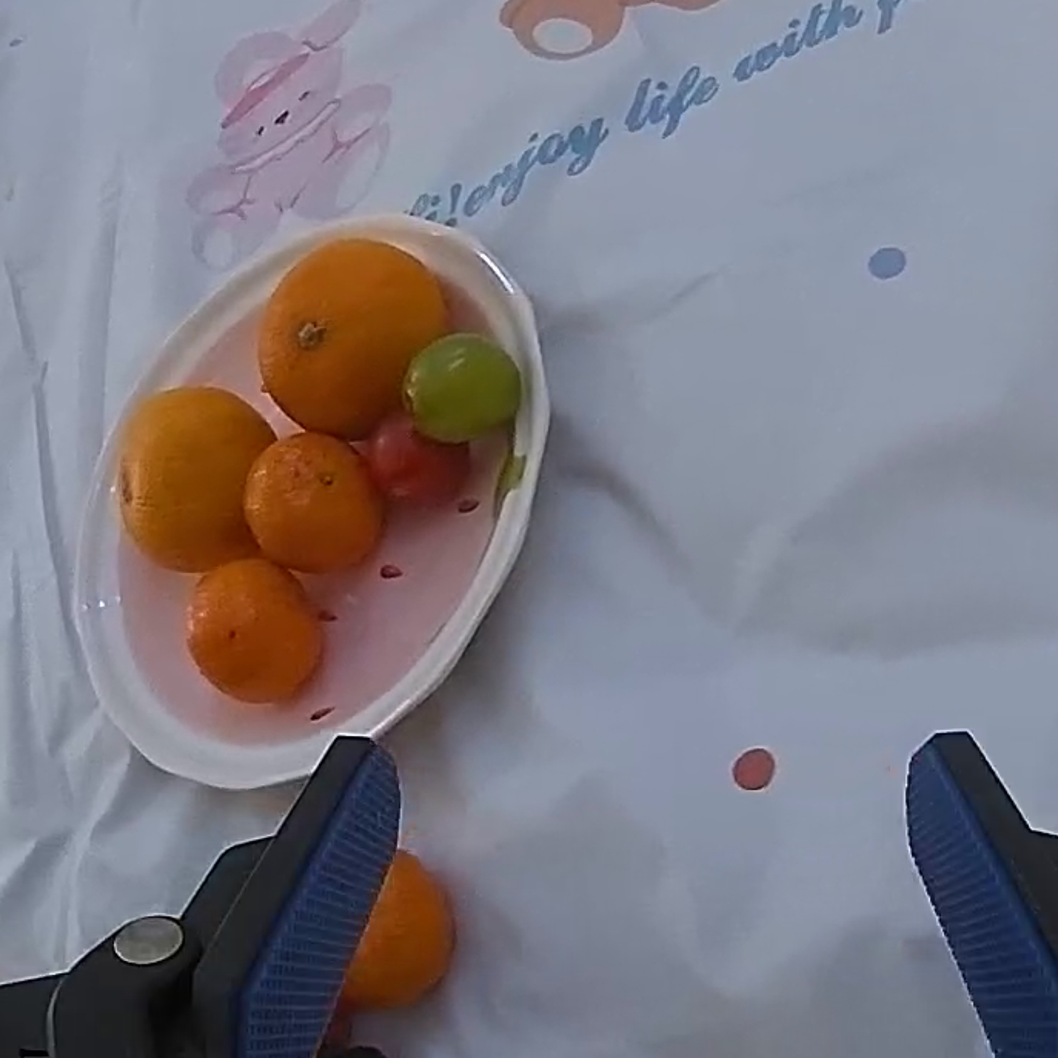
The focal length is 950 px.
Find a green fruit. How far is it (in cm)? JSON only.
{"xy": [462, 384], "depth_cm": 25.4}
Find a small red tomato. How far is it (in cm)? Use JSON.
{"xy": [411, 467], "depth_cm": 27.0}
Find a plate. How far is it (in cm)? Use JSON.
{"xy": [402, 613], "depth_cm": 27.6}
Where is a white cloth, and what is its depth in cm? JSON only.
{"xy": [967, 348], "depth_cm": 22.6}
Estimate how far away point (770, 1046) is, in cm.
18.0
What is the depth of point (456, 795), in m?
0.241
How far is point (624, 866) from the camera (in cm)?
21.3
